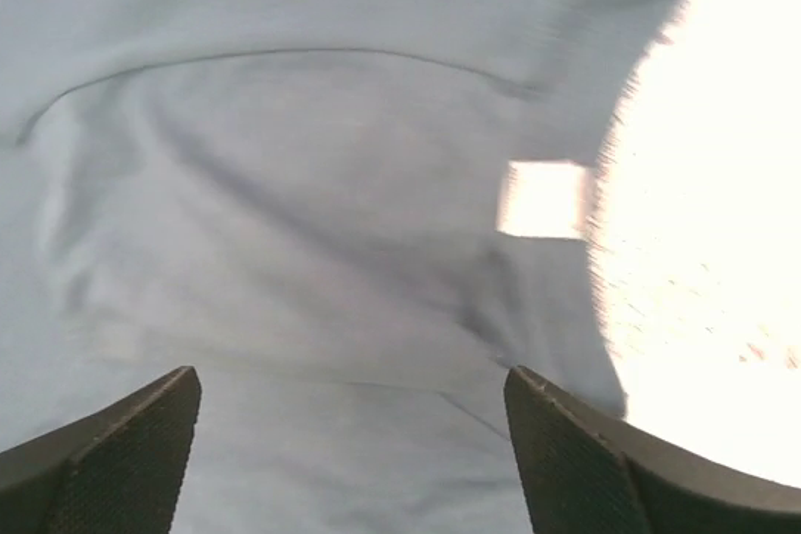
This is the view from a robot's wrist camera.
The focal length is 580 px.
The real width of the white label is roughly 1.2 inches.
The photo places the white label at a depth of 8.5 inches.
